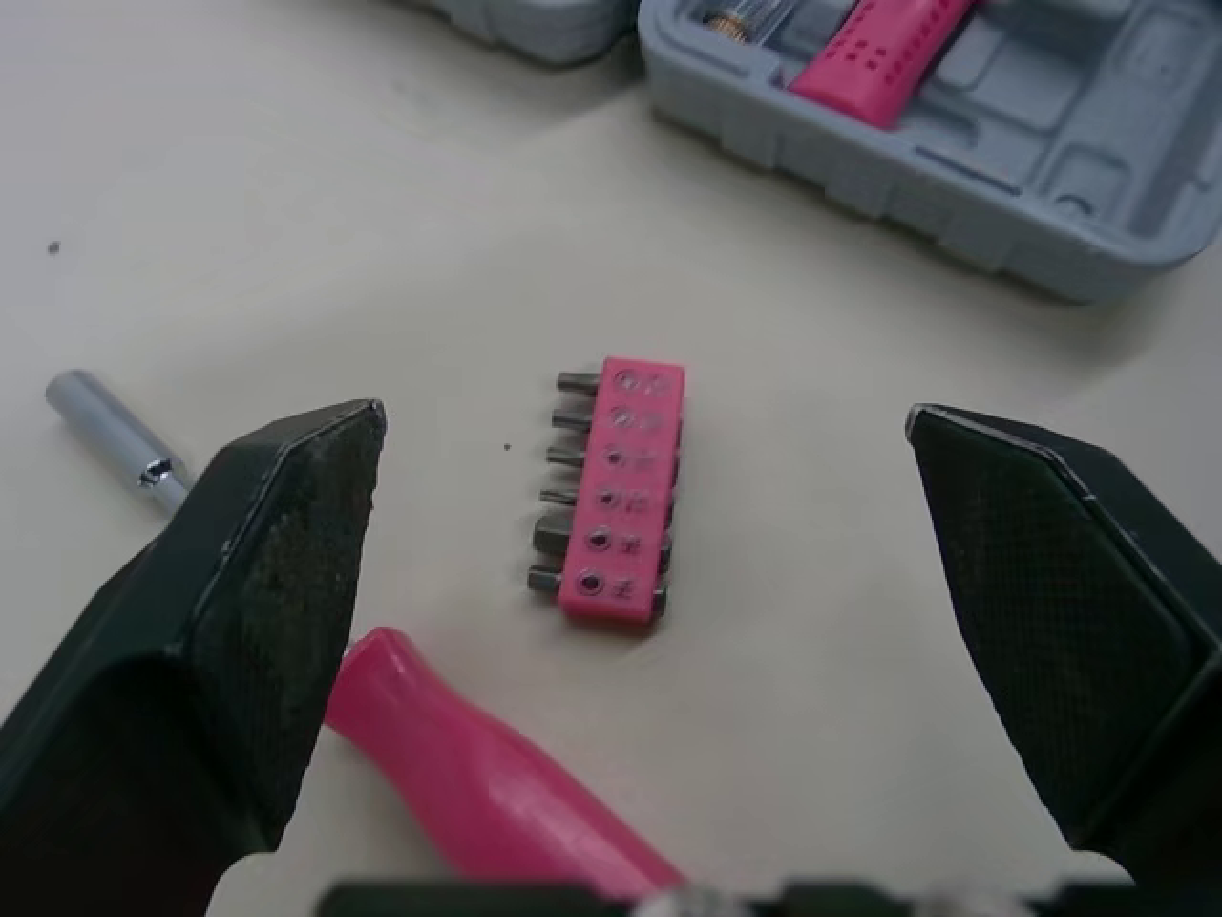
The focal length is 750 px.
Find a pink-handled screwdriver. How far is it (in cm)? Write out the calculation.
Location: (499, 807)
Edges: (441, 852), (533, 746)
Size in pixels = √((533 − 441)² + (852 − 746)²) = 140 px
Real size ≈ 1.8 cm
Depth = focal length × real size ÷ size in pixels = 750 × 1.8 ÷ 140 = 9.6 cm
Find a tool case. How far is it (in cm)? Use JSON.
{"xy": [1054, 144], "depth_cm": 15.1}
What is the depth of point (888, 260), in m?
0.15
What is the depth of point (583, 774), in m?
0.12
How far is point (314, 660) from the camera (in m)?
0.07
